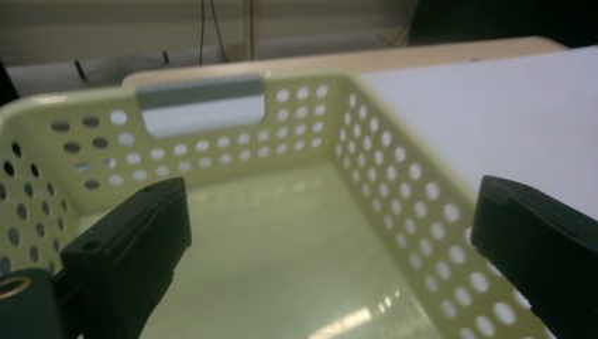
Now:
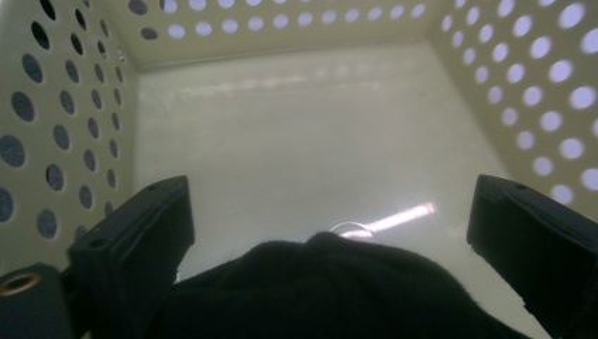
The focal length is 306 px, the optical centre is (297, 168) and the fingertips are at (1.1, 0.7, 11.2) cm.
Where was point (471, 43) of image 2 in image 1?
[355, 166]
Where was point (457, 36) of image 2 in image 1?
[346, 160]
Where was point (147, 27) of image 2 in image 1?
[90, 180]
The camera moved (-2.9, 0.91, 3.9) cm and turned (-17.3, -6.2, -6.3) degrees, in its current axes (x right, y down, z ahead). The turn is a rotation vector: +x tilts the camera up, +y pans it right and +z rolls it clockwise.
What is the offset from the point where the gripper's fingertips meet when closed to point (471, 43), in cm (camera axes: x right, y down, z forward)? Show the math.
Same point in image 1: (355, 166)
Lens distortion: small
With the camera's turn undone = (355, 166) rotated by (17.3, 6.2, 6.3) degrees = (399, 78)
Shift in x = 399 - 471 = -72 px
Pixels from centre = 399 - 297 = 102 px
Depth = (focal length · move right - pixels from centre · move ahead) / shift = (306 · (-2.9) - 102 · 3.9) / (-72) = (-887.4 - 397.8) / (-72) = -1285.2 / (-72) = 17.9 cm
Right of the camera ≈ 10.3 cm
Down from the camera ≈ -7.4 cm
Offset = (right, down, depth) - fingertips = (10.3, -7.4, 17.9) - (1.1, 0.7, 11.2) = (9.2, -8.1, 6.7) cm
Would the fingertips close on that exact spot? no
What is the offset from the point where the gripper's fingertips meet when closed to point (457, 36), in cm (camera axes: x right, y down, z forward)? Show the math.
Same point in image 1: (346, 160)
Lens distortion: small
With the camera's turn undone = (346, 160) rotated by (17.3, 6.2, 6.3) degrees = (391, 71)
Shift in x = 391 - 457 = -66 px
Pixels from centre = 391 - 297 = 94 px
Depth = (focal length · move right - pixels from centre · move ahead) / shift = (306 · (-2.9) - 94 · 3.9) / (-66) = (-887.4 - 366.6) / (-66) = -1254 / (-66) = 19.0 cm
Right of the camera ≈ 10.1 cm
Down from the camera ≈ -8.3 cm
Offset = (right, down, depth) - fingertips = (10.1, -8.3, 19.0) - (1.1, 0.7, 11.2) = (9.0, -9.0, 7.8) cm
Would the fingertips close on that exact spot? no
